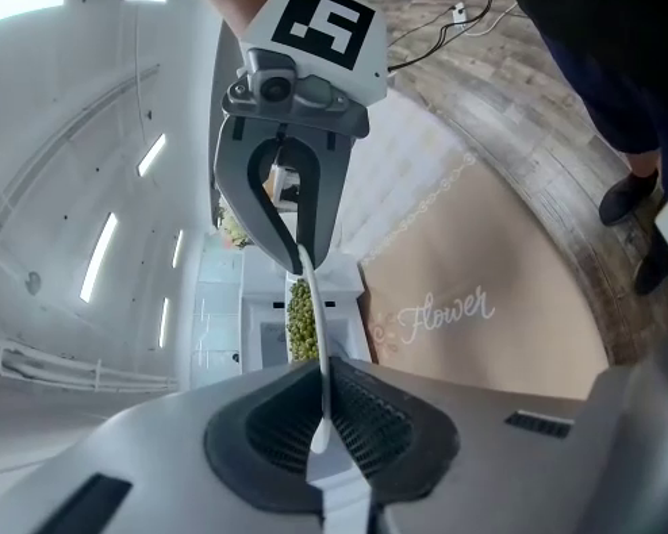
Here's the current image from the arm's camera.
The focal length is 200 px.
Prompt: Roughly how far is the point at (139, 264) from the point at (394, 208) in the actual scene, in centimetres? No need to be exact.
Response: 542cm

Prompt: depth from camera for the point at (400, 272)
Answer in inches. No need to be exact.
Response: 14in

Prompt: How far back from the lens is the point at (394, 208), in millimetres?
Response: 366mm

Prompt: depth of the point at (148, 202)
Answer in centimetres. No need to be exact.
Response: 347cm

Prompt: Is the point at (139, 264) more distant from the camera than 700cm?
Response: No

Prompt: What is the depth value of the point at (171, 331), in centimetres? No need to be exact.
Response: 411cm

